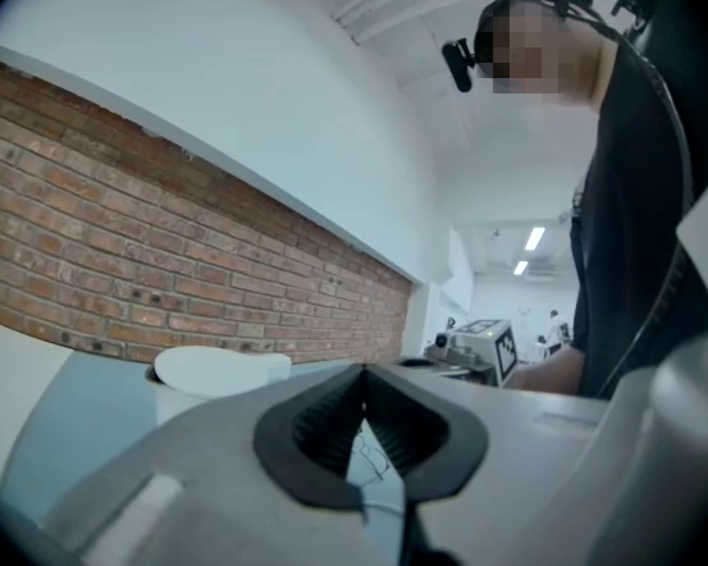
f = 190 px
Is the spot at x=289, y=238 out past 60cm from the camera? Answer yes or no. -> Yes
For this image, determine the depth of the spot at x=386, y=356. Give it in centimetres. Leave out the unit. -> 158.7
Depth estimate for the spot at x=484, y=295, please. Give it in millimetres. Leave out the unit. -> 5595
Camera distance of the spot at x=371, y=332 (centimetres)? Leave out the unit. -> 137.1
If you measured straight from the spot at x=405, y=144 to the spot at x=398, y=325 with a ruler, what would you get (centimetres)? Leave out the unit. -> 157.4
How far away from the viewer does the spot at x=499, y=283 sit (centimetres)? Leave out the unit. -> 539.1
